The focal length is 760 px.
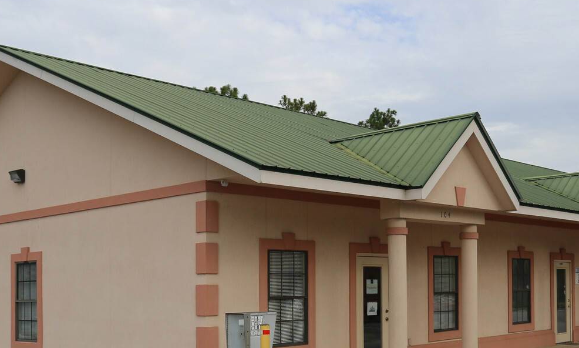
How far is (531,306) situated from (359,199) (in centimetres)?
746

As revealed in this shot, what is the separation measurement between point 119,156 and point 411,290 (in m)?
6.16

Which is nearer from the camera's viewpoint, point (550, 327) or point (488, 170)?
point (488, 170)

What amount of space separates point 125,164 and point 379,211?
455cm

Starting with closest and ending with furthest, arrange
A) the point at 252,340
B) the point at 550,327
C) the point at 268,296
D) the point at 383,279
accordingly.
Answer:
the point at 252,340 < the point at 268,296 < the point at 383,279 < the point at 550,327

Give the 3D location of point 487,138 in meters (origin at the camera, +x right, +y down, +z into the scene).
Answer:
(3.52, -0.63, 13.30)

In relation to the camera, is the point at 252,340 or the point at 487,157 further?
the point at 487,157

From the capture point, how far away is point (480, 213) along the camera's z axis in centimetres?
1381

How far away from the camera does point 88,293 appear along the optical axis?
13.3m

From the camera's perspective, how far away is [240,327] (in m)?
9.67

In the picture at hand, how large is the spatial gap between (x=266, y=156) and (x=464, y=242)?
484 cm

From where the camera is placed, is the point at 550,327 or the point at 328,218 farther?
the point at 550,327

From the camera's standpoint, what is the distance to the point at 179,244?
37.6 ft

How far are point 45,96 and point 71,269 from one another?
3.42 m

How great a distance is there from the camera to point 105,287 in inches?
510

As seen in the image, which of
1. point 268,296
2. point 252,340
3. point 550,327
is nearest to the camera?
point 252,340

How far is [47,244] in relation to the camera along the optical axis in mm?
14506

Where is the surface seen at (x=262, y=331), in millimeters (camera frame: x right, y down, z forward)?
(-333, 1996, 9602)

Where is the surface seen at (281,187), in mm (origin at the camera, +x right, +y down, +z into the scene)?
(-109, 214, 11518)

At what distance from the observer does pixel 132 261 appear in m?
12.4

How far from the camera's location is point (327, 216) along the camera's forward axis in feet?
42.5

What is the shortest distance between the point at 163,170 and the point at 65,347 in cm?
421

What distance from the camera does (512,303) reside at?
17668 mm
